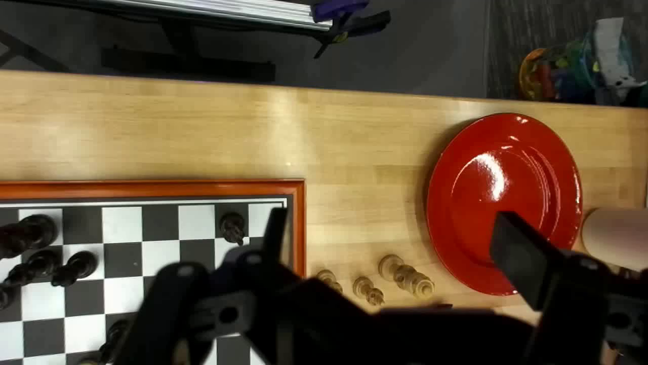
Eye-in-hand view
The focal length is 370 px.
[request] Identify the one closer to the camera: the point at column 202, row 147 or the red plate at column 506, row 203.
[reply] the point at column 202, row 147
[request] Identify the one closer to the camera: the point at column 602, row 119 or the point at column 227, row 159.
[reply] the point at column 227, row 159
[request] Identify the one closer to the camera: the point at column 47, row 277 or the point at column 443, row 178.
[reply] the point at column 47, row 277
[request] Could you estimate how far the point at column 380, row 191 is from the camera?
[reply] 50.3 centimetres
